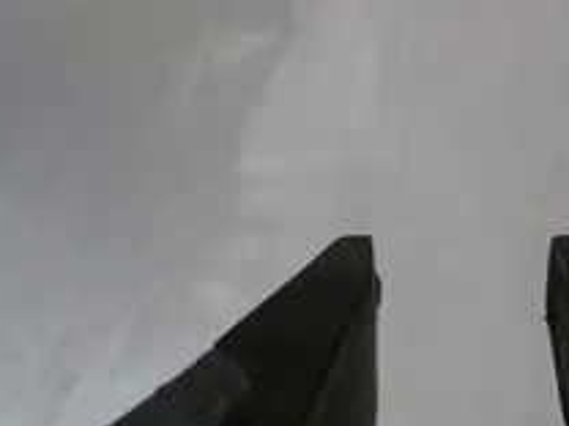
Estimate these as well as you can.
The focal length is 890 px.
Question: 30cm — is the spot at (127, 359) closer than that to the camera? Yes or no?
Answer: Yes.

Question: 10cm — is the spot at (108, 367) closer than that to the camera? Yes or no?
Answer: No.

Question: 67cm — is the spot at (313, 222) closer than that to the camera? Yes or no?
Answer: Yes.

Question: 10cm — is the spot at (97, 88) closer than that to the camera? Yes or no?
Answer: No.

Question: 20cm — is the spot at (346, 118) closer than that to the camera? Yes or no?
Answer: No.

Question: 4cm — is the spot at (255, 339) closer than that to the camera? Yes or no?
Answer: No.

